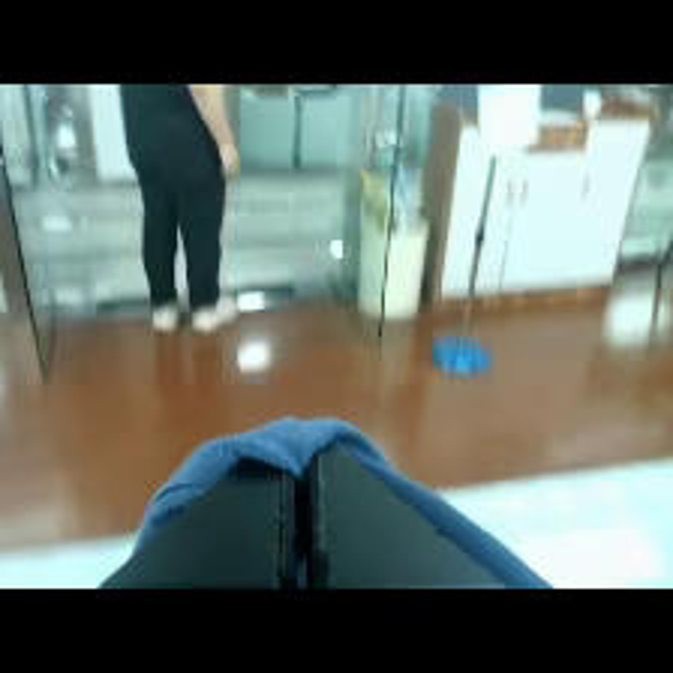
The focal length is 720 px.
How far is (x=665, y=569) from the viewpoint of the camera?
996mm

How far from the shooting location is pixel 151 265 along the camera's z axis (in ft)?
5.715

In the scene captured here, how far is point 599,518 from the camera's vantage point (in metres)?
1.091

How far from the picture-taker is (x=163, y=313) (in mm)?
1795
